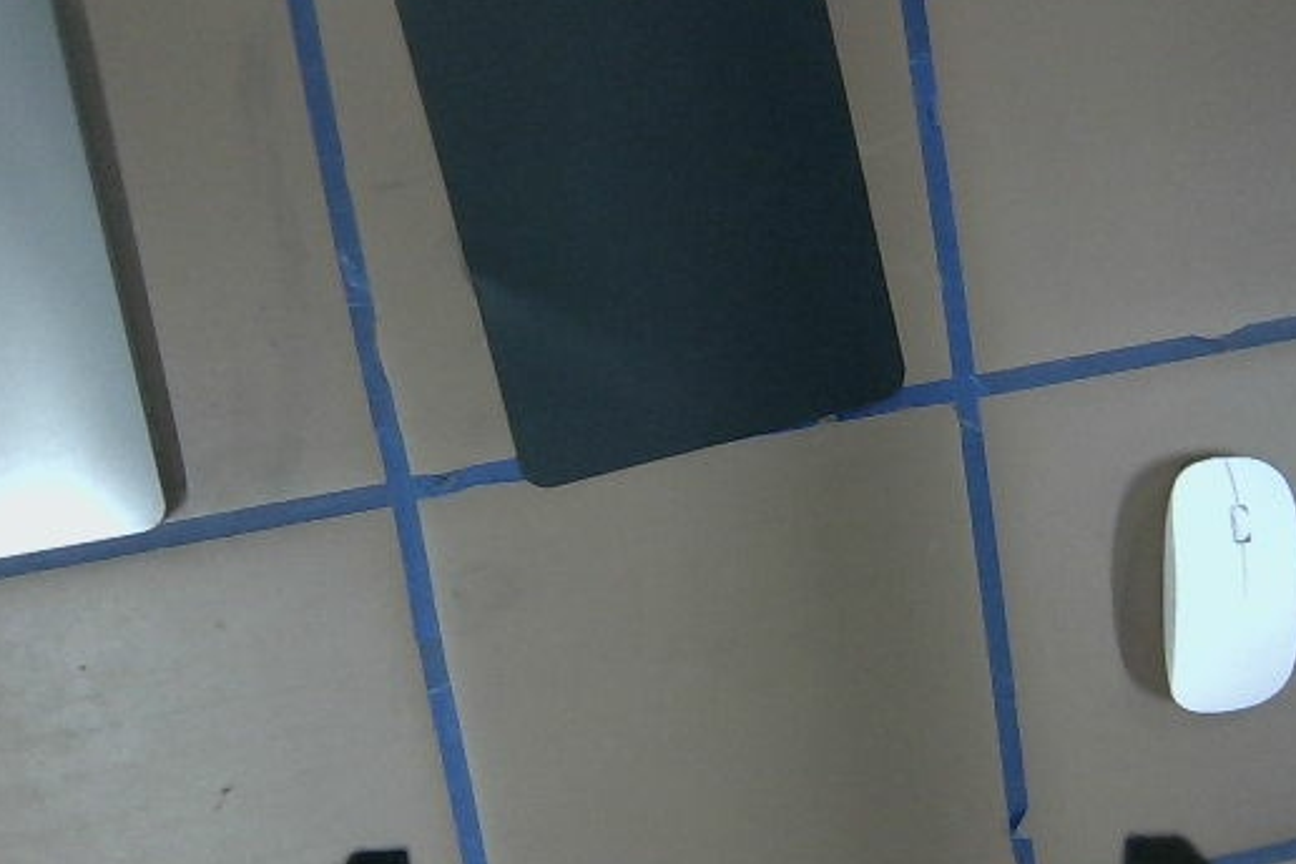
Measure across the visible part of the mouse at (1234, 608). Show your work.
True size ≈ 11.1 cm
Opposite edges: (1234, 458), (1234, 709)
Apparent size = 709 - 458 = 251 px
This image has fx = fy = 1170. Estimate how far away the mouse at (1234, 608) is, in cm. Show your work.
Distance from the camera = focal length × true size / apparent size = 1170 × 11.1 / 251 = 51.7 cm
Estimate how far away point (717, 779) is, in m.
0.51
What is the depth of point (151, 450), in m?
0.46
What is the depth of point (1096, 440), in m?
0.50
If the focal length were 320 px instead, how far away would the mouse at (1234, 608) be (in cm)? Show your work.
Distance from the camera = focal length × true size / apparent size = 320 × 11.1 / 251 = 14.2 cm
